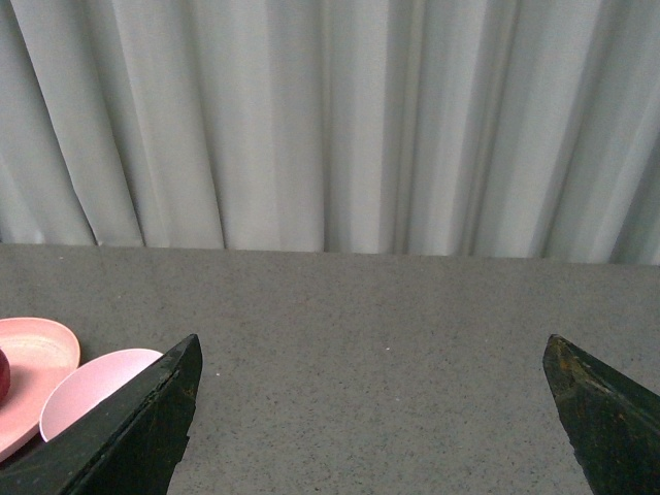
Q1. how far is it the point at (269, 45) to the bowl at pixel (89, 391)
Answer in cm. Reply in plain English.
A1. distance from the point at (269, 45) to the bowl at pixel (89, 391) is roughly 47 cm

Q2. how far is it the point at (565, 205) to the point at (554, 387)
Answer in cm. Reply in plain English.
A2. distance from the point at (565, 205) to the point at (554, 387) is roughly 71 cm

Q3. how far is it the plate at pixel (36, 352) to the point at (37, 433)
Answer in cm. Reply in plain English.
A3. distance from the plate at pixel (36, 352) to the point at (37, 433) is roughly 13 cm

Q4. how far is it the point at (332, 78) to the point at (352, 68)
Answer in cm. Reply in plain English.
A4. distance from the point at (332, 78) to the point at (352, 68) is roughly 3 cm

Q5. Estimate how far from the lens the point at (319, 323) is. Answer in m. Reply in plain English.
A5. The point at (319, 323) appears at a camera distance of 0.55 m.

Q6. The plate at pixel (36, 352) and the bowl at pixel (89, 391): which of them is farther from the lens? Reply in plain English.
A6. Measured from the camera, the farther of the plate at pixel (36, 352) and the bowl at pixel (89, 391) is the plate.

